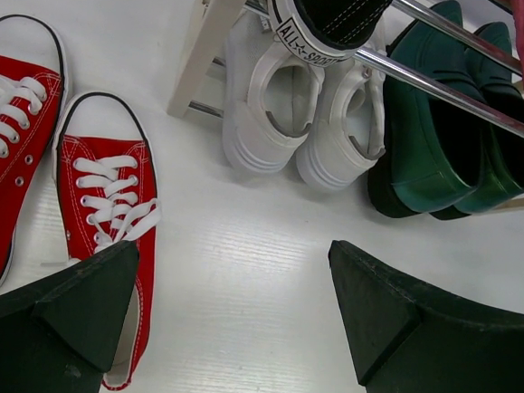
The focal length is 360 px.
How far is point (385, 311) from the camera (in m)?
0.094
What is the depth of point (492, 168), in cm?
37.6
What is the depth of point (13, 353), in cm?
7.2
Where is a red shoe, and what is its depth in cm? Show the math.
Location: (12, 72)
Edges: (11, 15), (11, 257)
Size in pixels = 257 − 15 = 242 px
True size ≈ 20.3 cm
Depth = focal length × true size / size in pixels = 360 × 20.3 / 242 = 30.2 cm
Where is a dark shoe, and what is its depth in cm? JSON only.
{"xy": [430, 169], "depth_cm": 35.2}
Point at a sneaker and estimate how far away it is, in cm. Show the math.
Location: (277, 104)
Edges: (271, 172), (274, 40)
Size in pixels = √((274 − 271)² + (172 − 40)²) = 132 px
True size ≈ 12.0 cm
Depth = focal length × true size / size in pixels = 360 × 12.0 / 132 = 32.7 cm
